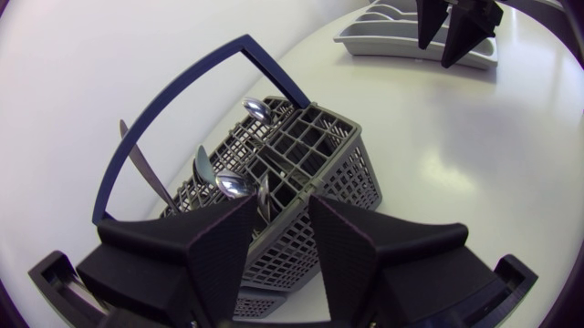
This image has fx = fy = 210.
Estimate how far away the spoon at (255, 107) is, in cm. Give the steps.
Real size ≈ 3.5 cm
Edges: (243, 99), (272, 119)
Size in pixels = √((272 - 243)² + (119 - 99)²) = 35 px
Distance = focal length × real size / size in pixels = 210 × 3.5 / 35 = 21.0 cm
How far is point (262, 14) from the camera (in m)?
0.614
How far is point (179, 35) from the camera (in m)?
0.484
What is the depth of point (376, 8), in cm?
43.9
